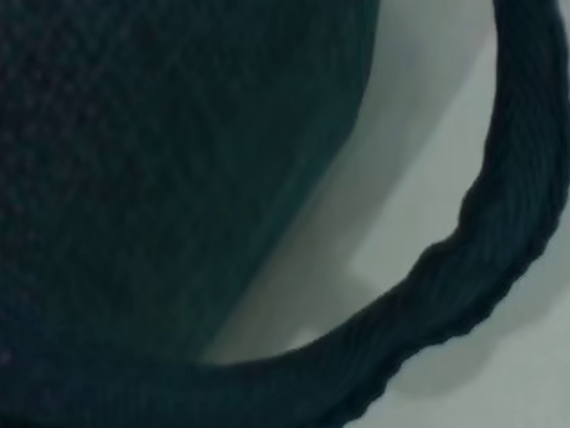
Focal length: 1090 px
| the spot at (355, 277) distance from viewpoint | 10.4 inches. |
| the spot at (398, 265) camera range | 10.4 inches. |
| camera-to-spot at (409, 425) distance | 9.9 inches. |
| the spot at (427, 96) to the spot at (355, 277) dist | 2.0 inches. |
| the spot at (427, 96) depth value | 10.8 inches. |
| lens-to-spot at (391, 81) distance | 10.9 inches. |
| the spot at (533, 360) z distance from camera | 9.7 inches. |
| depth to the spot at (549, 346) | 9.7 inches. |
